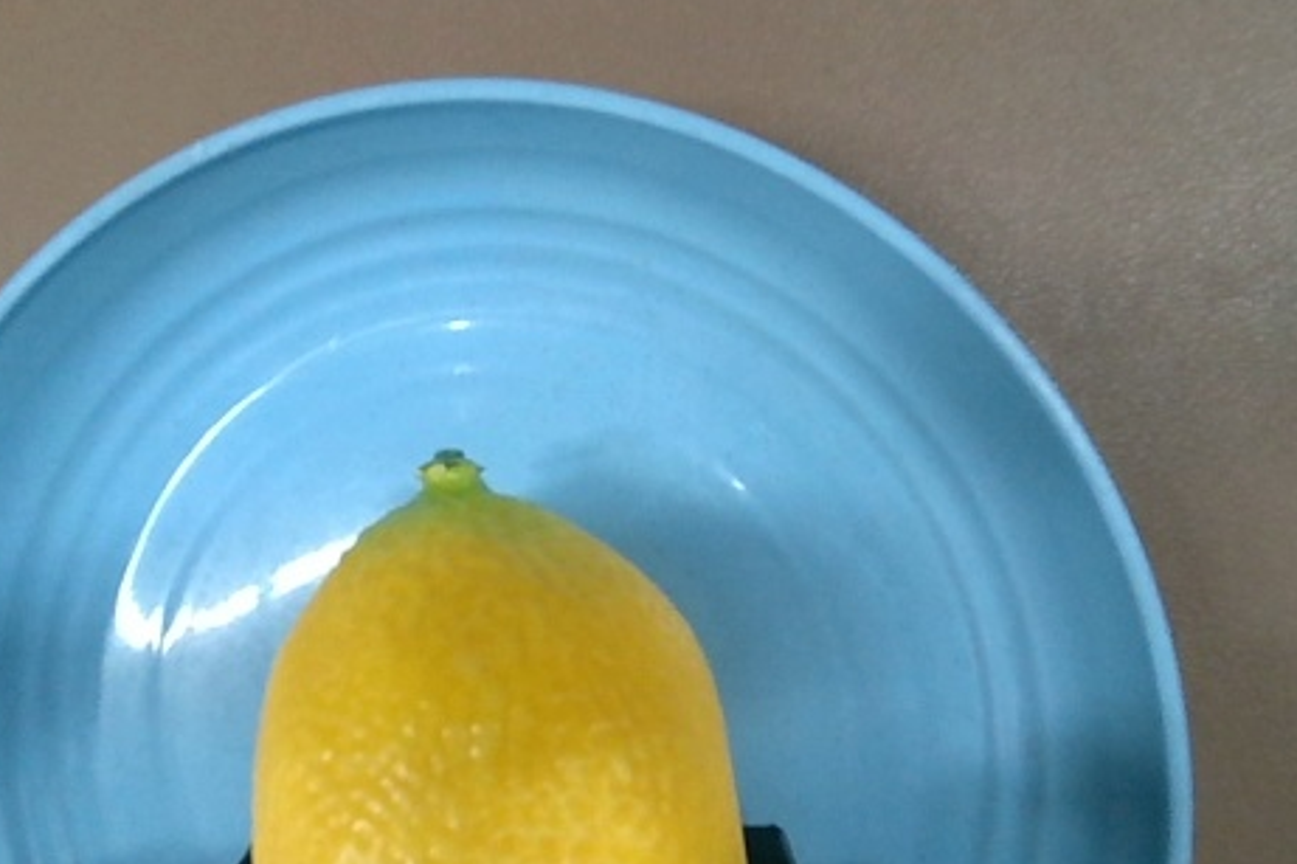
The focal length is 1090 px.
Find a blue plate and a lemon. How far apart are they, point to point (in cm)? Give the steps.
Blue plate: at (685, 341), depth: about 15.7 cm
Lemon: at (496, 848), depth: about 11.0 cm
Difference in the image plane: about 6.1 cm
Depth difference = 15.7 - 11.0 = 4.7 cm
Total distance = sqrt(difference in the image plane^2 + depth difference^2) = sqrt(6.1^2 + 4.7^2) = 7.7 cm
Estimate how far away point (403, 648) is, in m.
0.12
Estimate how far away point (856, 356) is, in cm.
14.9
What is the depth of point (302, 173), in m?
0.15
